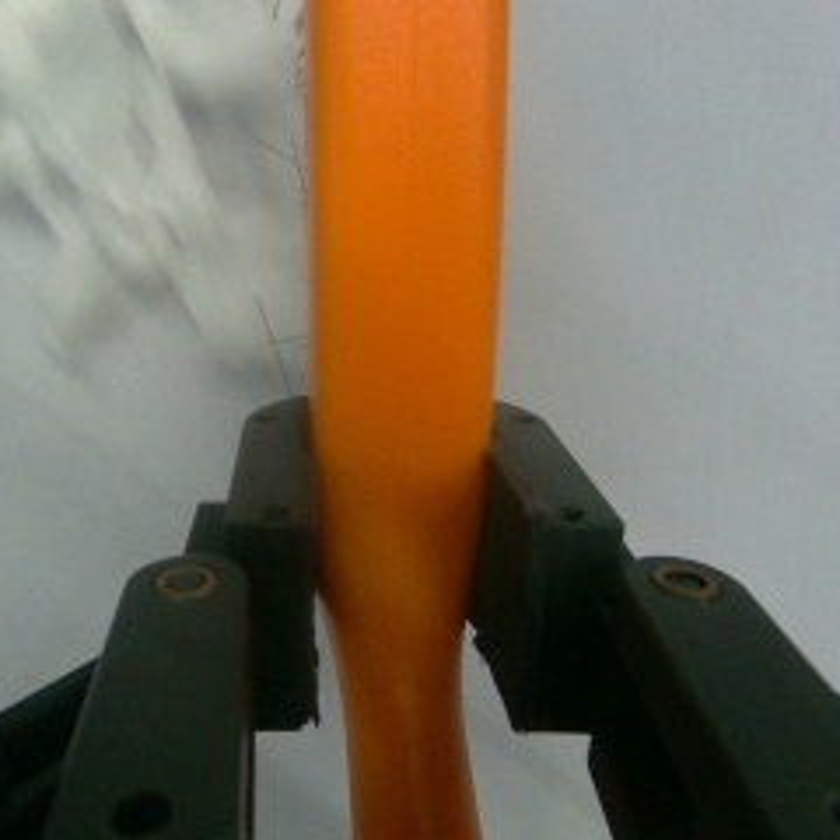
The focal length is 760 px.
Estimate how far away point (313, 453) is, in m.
0.094
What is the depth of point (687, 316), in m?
0.179
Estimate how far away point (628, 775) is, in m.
0.070
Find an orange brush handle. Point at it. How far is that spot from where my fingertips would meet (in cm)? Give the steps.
Where the fingertips would meet: pixel (380, 463), depth ≈ 11.2 cm
Orange brush handle: pixel (407, 78), depth ≈ 8.1 cm
Ahead = object depth - fingertip depth = 8.1 - 11.2 = -3.1 cm
Right of the fingertips ≈ 0.0 cm
Down from the fingertips ≈ -4.3 cm
Distance = √(ahead² + right² + down²) = √((-3.1)² + 0.0² + (-4.3)²) = 5.3 cm
